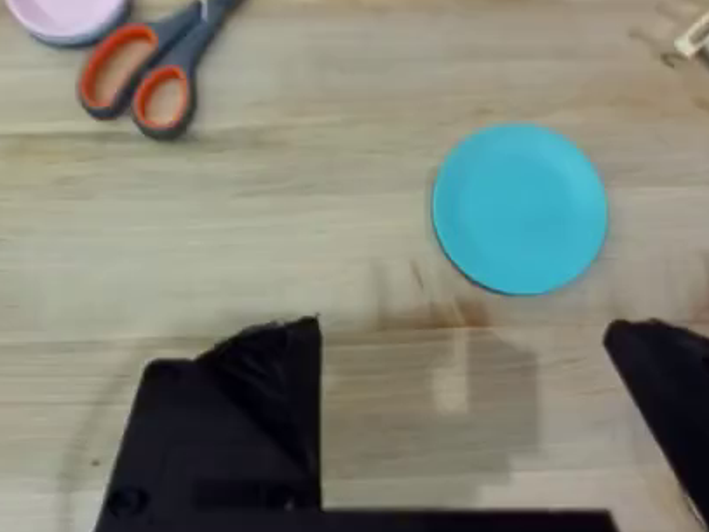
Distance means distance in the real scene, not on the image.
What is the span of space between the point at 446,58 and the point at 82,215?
0.874 feet

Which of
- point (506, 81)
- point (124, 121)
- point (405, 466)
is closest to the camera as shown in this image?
point (405, 466)

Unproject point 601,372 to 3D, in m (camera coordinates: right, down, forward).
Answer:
(0.158, 0.068, 0.414)

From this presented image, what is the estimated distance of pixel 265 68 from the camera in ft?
1.423

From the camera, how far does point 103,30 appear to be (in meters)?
0.417

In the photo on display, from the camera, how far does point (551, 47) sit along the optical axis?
454 millimetres

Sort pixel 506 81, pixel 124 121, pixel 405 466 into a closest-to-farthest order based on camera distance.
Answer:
1. pixel 405 466
2. pixel 124 121
3. pixel 506 81

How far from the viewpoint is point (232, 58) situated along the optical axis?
43.3 cm

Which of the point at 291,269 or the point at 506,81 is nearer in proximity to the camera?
the point at 291,269

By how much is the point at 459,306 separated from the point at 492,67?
168 mm

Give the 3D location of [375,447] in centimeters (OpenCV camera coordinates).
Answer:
(1.3, 11.3, 39.3)

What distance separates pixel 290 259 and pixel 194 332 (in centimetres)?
7.7

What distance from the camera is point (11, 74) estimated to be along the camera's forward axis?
16.44 inches

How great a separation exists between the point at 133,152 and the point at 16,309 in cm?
12.5

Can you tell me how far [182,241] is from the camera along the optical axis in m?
0.406

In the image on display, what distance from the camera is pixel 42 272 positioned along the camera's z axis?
0.395 m

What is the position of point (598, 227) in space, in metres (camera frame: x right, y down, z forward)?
(0.158, -0.025, 0.424)

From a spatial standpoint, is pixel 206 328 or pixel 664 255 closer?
pixel 206 328

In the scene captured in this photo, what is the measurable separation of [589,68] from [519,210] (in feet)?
0.382

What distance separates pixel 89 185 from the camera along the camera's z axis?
408mm

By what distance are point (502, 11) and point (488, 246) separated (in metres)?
0.171

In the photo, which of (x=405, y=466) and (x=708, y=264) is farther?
(x=708, y=264)

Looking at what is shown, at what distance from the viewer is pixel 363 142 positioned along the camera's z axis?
43.0cm
